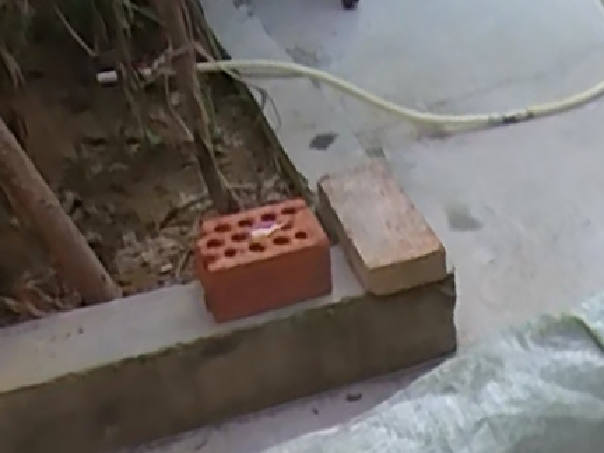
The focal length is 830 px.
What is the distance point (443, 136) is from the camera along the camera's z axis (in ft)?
5.209

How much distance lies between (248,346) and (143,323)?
13.2 cm

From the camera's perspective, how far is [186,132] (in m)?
1.353

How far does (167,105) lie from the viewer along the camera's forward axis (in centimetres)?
140.1

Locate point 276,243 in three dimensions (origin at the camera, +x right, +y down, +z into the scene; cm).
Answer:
(-3.1, 2.1, 98.9)

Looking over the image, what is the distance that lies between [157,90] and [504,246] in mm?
616

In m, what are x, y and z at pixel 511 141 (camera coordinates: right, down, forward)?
(0.392, -0.159, 1.544)

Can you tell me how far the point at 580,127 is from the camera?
158.1 cm

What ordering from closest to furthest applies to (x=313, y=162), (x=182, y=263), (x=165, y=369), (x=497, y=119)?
(x=165, y=369) → (x=182, y=263) → (x=313, y=162) → (x=497, y=119)

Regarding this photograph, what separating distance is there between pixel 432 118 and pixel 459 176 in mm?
188

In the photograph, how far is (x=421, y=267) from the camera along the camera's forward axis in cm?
101.0

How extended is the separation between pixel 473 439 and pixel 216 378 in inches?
27.17

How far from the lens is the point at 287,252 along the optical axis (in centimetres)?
98.4

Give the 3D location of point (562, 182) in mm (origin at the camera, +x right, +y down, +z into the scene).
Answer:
(462, -78, 1460)

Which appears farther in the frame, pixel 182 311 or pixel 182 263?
pixel 182 263

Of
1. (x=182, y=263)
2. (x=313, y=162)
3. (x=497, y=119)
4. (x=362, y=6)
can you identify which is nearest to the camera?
(x=182, y=263)

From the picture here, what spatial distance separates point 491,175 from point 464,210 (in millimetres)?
116

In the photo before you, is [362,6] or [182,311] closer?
[182,311]

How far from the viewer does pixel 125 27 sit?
3.858 ft

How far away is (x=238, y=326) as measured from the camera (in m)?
0.993

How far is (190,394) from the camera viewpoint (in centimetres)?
104.5

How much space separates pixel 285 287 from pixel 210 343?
11.3 centimetres

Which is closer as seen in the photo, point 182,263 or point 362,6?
point 182,263
